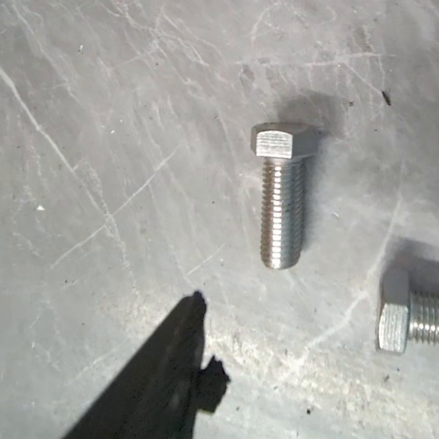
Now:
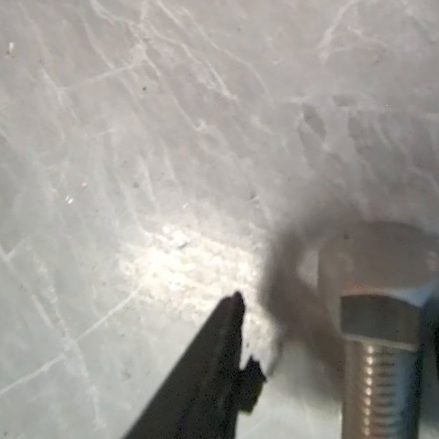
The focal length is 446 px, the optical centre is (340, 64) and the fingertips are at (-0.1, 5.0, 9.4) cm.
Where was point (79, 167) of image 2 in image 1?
[118, 111]
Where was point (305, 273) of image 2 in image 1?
[244, 155]
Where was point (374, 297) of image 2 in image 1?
[272, 134]
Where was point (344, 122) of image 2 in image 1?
[264, 71]
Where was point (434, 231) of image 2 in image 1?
[311, 124]
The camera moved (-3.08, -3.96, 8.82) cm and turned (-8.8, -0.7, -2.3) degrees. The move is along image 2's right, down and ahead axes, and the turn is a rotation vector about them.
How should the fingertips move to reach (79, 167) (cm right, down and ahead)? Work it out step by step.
In image 1: (118, 111)
Lens distortion: small
With the camera's turn undone = (118, 111) rotated by (8.8, 0.7, 2.3) degrees = (125, 33)
Disparity in y = 33 − 167 = -134 px
Pixels from centre = 33 − 64 = -31 px
Depth = (focal length × move down − pixels from centre × move ahead) ÷ disparity = (446 × (-3.96) − (-31) × 8.82) ÷ (-134) = (-1766.16 − (-273.42)) ÷ (-134) = -1492.74 ÷ (-134) = 11.1 cm
Right of the camera ≈ -6.5 cm
Down from the camera ≈ 2.4 cm
From the fingertips = (right, down, depth) − fingertips = (-6.5, 2.4, 11.1) − (-0.1, 5.0, 9.4) = (-6.4, -2.6, 1.7) cm
Between the fingers? no
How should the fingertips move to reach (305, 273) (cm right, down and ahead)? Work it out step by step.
In image 1: (244, 155)
Lens distortion: small
With the camera's turn undone = (244, 155) rotated by (8.8, 0.7, 2.3) degrees = (249, 81)
Disparity in y = 81 − 273 = -192 px
Pixels from centre = 81 − 64 = 17 px
Depth = (focal length × move down − pixels from centre × move ahead) ÷ disparity = (446 × (-3.96) − 17 × 8.82) ÷ (-192) = (-1766.16 − 149.94) ÷ (-192) = -1916.1 ÷ (-192) = 10.0 cm
Right of the camera ≈ -0.8 cm
Down from the camera ≈ 4.4 cm
From the fingertips = (right, down, depth) − fingertips = (-0.8, 4.4, 10.0) − (-0.1, 5.0, 9.4) = (-0.7, -0.6, 0.6) cm
Between the fingers? maybe
